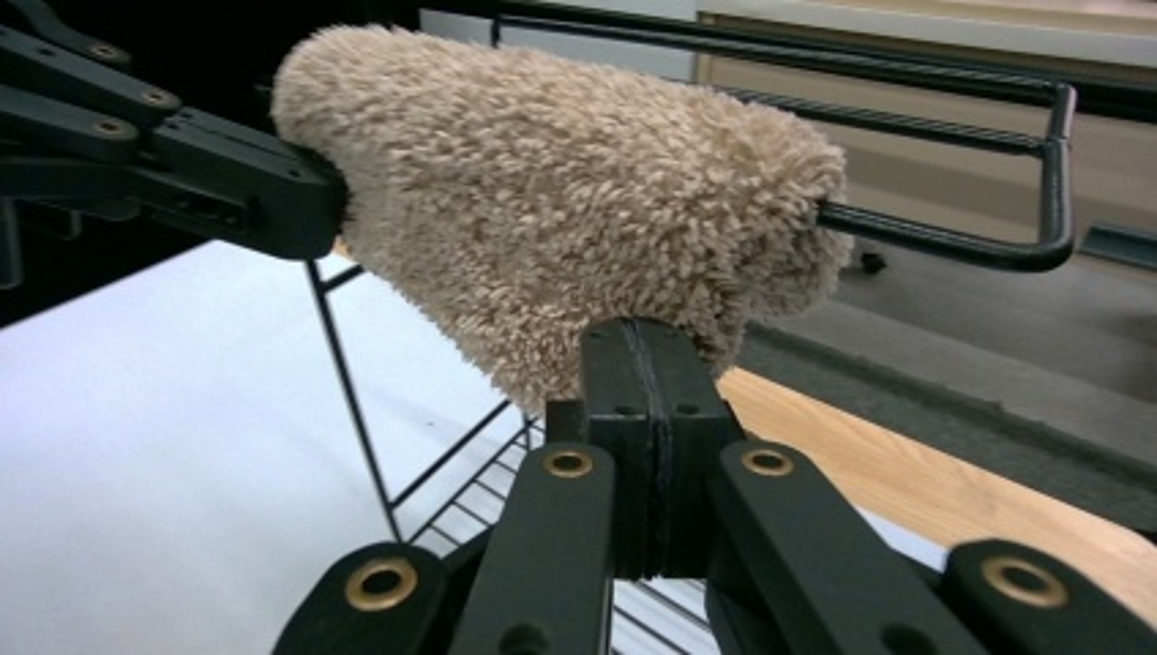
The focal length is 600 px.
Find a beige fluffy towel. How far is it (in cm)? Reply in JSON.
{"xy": [579, 195], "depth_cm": 12.7}
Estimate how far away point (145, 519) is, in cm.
35.5
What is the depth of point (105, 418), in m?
0.421
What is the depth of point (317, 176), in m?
0.138
